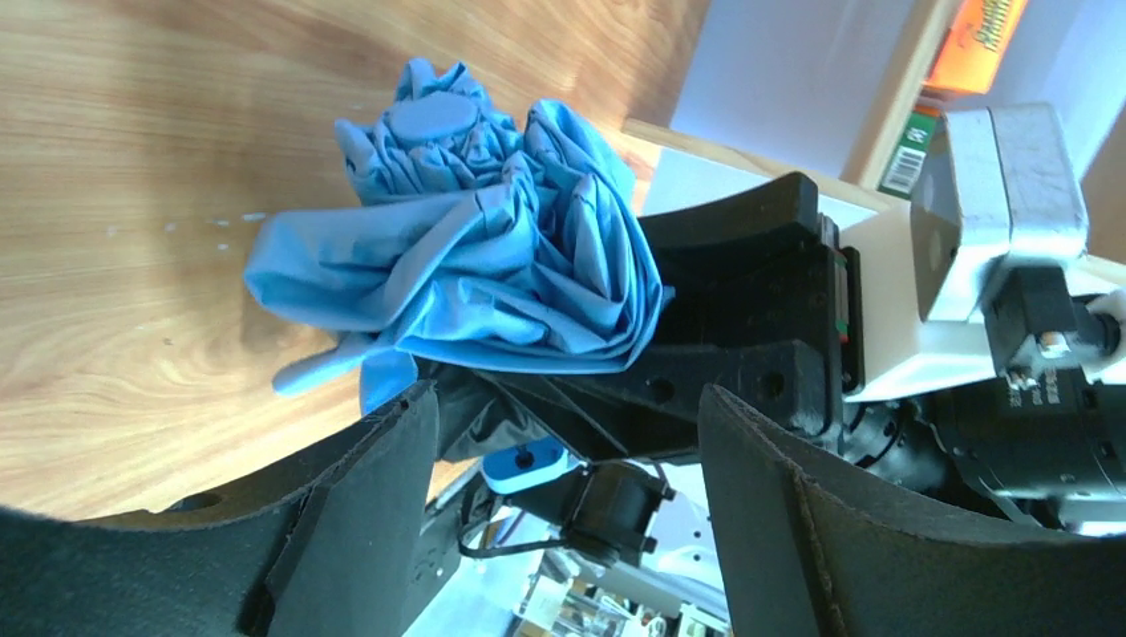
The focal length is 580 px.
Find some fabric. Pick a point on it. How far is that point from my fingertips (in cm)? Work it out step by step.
Where the fingertips would meet: at (567, 391), depth: about 14.9 cm
Fabric: at (486, 268), depth: about 14.0 cm
Ahead = object depth - fingertip depth = 14.0 - 14.9 = -0.9 cm
Right of the fingertips: about -2.0 cm
Down from the fingertips: about -3.1 cm
Total distance = sqrt(ahead^2 + right^2 + down^2) = sqrt((-0.9)^2 + (-2.0)^2 + (-3.1)^2) = 3.8 cm
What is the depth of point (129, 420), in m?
0.16
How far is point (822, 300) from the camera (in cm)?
16.5
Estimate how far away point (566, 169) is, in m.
0.14
